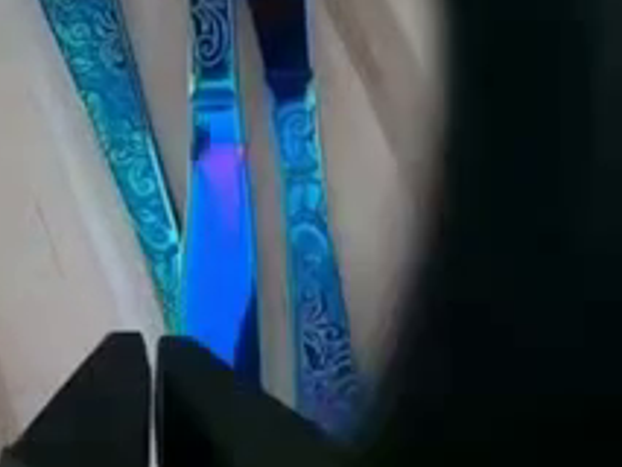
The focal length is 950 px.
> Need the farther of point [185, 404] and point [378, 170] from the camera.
As for point [185, 404] and point [378, 170], the farther away is point [378, 170].
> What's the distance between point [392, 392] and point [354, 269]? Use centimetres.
As the crow flies, point [392, 392] to point [354, 269] is 3 centimeters.
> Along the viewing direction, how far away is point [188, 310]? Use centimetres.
Looking through the camera, point [188, 310] is about 23 centimeters away.
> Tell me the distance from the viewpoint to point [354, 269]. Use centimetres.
Point [354, 269] lies at roughly 23 centimeters from the camera.
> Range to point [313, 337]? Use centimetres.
Point [313, 337] lies at roughly 23 centimeters from the camera.
